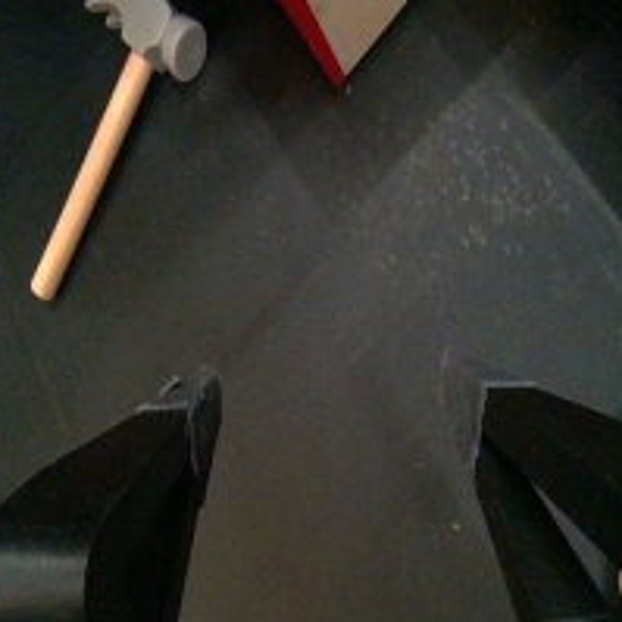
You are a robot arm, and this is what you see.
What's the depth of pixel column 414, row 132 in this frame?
about 24.9 cm
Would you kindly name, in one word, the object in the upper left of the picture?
Hammer
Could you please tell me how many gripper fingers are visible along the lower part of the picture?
Two gripper fingers
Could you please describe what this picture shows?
Two black gripper fingers reach over a dark, scuffed surface with a hammer that has a grey head and a light wooden handle, and part of a red and beige object shows at the top edge.
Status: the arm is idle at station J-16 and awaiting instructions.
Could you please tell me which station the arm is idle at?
Station J-16
